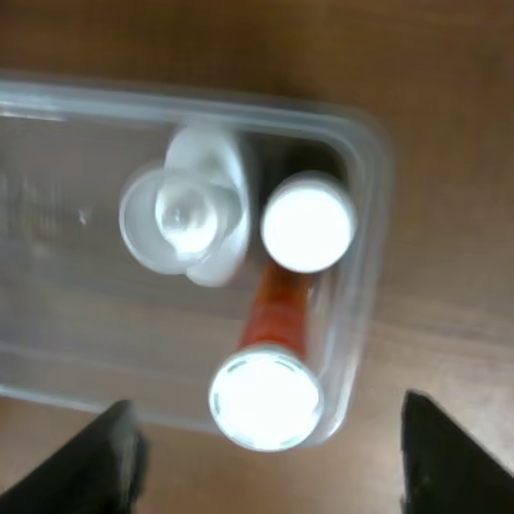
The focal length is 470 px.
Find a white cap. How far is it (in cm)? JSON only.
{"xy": [310, 216], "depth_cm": 16.0}
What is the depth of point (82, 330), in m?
0.309
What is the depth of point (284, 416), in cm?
14.7
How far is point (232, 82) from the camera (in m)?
0.256
